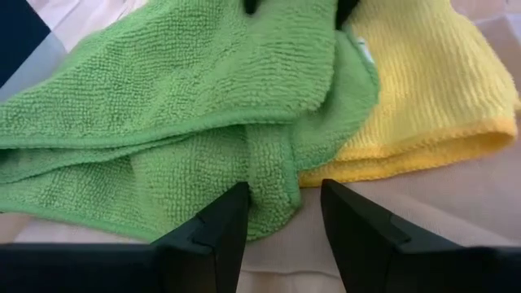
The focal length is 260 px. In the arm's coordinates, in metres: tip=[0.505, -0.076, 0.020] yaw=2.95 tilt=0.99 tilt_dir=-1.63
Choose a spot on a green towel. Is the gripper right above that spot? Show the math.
Green towel: pixel (272, 199)
Where the gripper would land: (289, 204)
Gap right in the picture: about -0.008 m
Gap up in the picture: about 0.003 m
Picture right, in the arm's axes = (cos(yaw), sin(yaw)) = (cos(2.95), sin(2.95)) = (-0.982, 0.190)
Picture up, in the arm's axes = (-sin(yaw), cos(yaw)) = (-0.190, -0.982)
Move = gap right * picture right + gap up * picture up = -0.008 * (-0.982, 0.190) + 0.003 * (-0.190, -0.982) = (0.007, -0.004) m
Goal = tip + move = (0.505, -0.076) + (0.007, -0.004) = (0.512, -0.080) m
Distance to move = sqrt(0.007^2 + (-0.004)^2) = 0.008 m
Lined up (within 0.02 m)? 0.008 < 0.02, so yes
